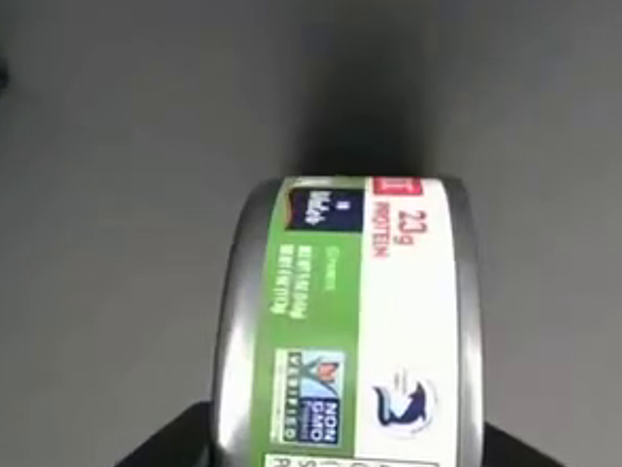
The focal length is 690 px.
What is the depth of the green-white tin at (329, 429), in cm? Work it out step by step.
Physical size ≈ 3.2 cm
Endpoints: (215, 426), (479, 434)
Size in pixels = √((479 − 215)² + (434 − 426)²) = 264 px
Depth = focal length × physical size / size in pixels = 690 × 3.2 / 264 = 8.4 cm
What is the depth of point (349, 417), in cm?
8.4
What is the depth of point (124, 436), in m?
0.23
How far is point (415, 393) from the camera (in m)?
0.08
